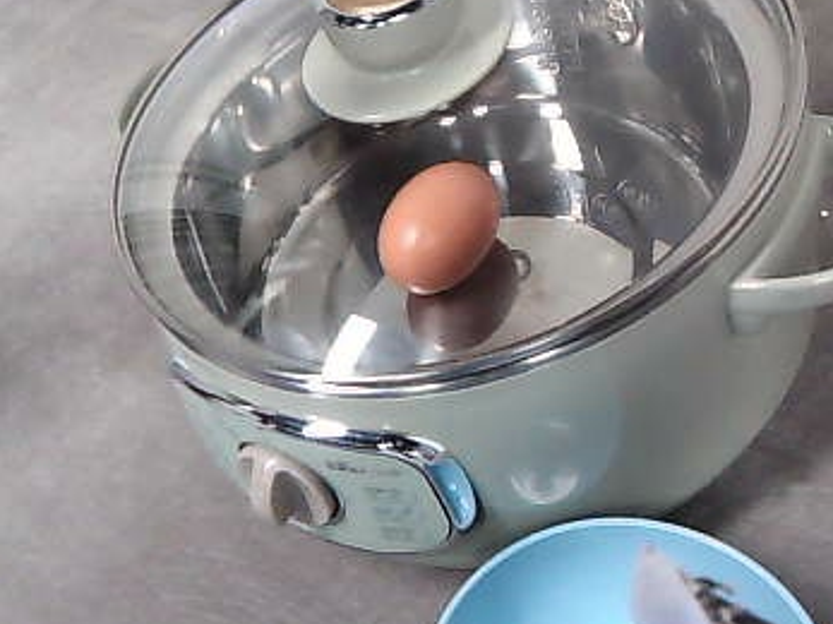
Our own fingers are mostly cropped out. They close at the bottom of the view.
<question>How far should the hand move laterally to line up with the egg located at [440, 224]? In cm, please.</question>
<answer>6.2 right</answer>
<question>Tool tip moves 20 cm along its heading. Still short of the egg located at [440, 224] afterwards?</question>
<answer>Yep</answer>
